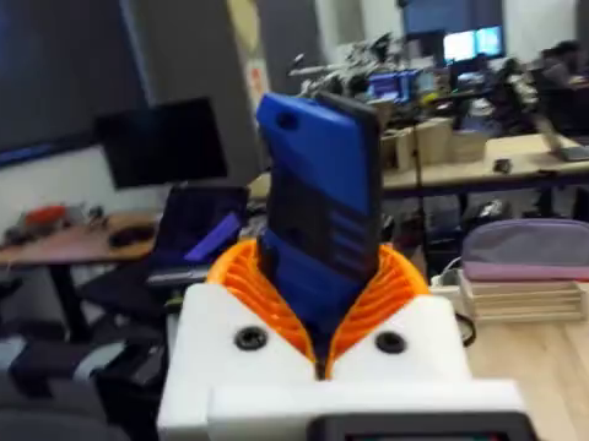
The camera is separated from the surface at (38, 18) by 2.4 meters.
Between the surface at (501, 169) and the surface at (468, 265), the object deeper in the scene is the surface at (501, 169).
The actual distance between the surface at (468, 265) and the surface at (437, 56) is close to 5.2 meters.
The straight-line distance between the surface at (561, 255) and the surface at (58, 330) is 1.7 meters.
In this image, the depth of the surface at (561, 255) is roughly 0.7 meters.
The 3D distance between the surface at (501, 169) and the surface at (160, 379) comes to 2.0 meters.
